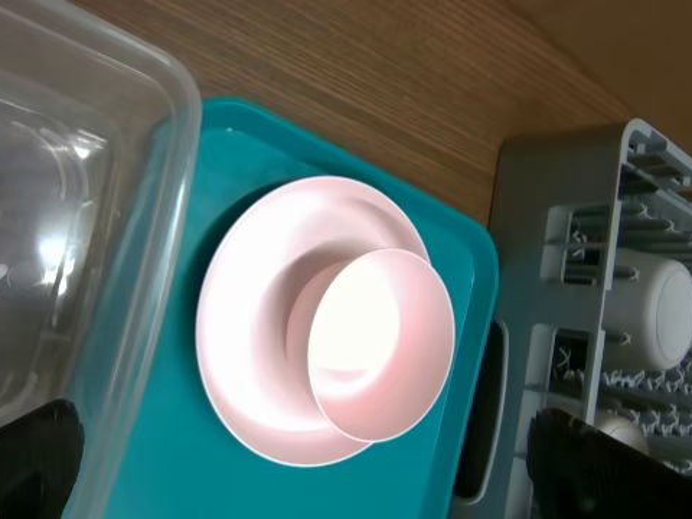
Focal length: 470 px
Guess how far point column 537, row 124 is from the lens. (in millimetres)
472 mm.
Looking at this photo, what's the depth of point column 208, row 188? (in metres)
0.277 m.
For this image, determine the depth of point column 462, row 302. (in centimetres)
41.2 cm.
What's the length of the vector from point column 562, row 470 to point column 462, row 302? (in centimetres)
33.1 cm.
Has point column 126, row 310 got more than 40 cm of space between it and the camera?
No.
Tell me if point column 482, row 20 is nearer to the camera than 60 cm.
Yes.
